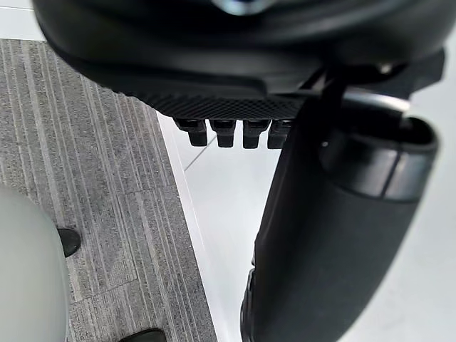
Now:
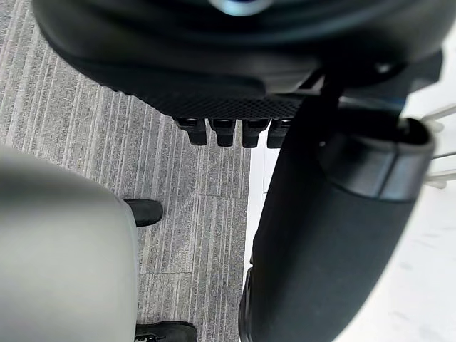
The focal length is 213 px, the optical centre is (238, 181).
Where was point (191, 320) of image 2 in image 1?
[154, 324]
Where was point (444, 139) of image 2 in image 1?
hidden
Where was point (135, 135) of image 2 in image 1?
[11, 154]
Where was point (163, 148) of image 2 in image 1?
[52, 159]
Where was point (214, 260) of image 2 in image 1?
[159, 257]
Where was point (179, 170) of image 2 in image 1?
[81, 177]
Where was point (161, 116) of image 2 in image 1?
[36, 124]
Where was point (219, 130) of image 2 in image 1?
on the gripper
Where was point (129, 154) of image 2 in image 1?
[10, 178]
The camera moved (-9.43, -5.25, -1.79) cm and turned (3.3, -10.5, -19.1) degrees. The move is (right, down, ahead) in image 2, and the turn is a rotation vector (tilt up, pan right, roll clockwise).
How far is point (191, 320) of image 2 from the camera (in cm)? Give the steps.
Same point in image 1: (154, 324)
Lens distortion: small
With the camera's turn undone = (154, 324) rotated by (-3.3, 10.5, 19.1) degrees = (152, 303)
Disparity in x = 152 - 191 = -39 px
Pixels from centre = 152 - 238 = -86 px
Depth = (focal length × move right - pixels from centre × move ahead) / disparity = (213 × (-9.43) - (-86) × (-1.79)) / (-39) = (-2008.59 - 153.94) / (-39) = -2162.53 / (-39) = 55.4 cm
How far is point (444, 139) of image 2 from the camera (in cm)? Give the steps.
Same point in image 1: hidden, so can't triangulate
Depth ≈ 21.4 cm
